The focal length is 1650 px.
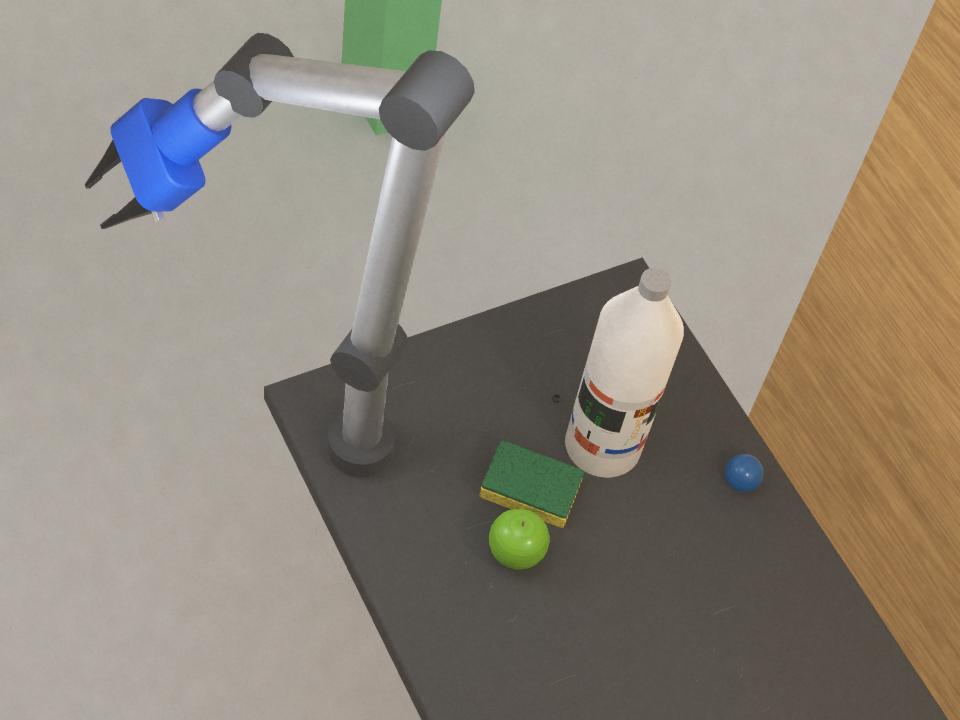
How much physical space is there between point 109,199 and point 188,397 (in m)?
0.459

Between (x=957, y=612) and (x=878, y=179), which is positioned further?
(x=957, y=612)

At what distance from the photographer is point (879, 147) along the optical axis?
2.089 metres

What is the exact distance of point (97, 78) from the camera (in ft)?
10.480

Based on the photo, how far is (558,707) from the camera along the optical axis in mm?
1696

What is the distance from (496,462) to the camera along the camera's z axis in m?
1.821

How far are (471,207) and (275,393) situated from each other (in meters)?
1.299

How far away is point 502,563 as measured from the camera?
1.758 meters

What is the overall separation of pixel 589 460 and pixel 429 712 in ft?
1.117

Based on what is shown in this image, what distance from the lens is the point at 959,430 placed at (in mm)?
2128

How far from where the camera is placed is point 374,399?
5.652ft

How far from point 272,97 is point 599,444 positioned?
534mm

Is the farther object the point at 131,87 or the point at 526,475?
the point at 131,87

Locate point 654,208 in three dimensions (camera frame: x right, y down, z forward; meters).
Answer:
(0.333, -0.289, 3.159)

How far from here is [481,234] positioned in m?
3.079

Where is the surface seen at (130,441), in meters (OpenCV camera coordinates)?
(-0.581, 0.136, 2.751)

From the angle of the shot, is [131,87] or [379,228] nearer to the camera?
[379,228]
